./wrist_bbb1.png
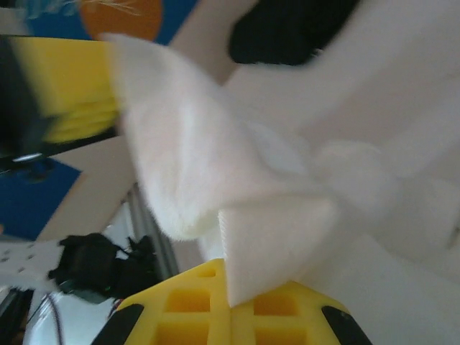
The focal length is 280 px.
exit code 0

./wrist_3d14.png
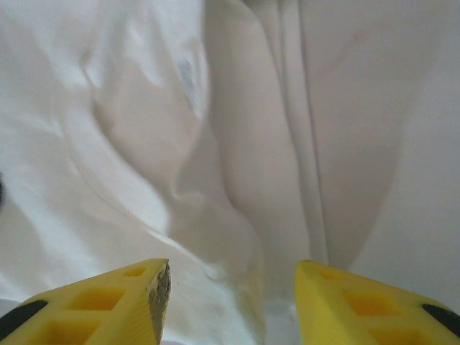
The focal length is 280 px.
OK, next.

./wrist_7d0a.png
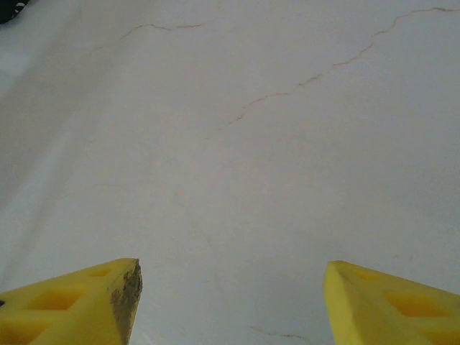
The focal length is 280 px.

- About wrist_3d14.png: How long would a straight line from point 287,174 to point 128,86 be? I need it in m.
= 0.098
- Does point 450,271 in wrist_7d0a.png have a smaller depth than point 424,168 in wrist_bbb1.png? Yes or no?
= yes
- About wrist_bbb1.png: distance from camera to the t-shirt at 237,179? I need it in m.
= 0.073
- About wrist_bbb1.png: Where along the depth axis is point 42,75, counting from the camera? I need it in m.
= 0.120
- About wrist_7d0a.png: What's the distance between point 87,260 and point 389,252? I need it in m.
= 0.221
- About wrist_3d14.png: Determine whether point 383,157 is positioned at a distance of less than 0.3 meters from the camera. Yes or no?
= yes
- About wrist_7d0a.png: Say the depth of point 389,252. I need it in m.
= 0.168
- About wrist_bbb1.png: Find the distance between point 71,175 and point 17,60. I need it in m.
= 0.597
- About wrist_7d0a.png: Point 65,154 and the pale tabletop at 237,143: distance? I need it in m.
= 0.170
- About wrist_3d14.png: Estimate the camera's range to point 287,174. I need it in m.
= 0.130
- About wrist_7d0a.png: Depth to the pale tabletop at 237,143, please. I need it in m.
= 0.217
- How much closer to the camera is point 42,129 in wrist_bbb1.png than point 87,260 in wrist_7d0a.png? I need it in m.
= 0.093
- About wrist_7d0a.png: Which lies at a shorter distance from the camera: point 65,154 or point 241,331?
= point 241,331
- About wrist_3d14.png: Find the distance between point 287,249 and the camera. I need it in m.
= 0.130
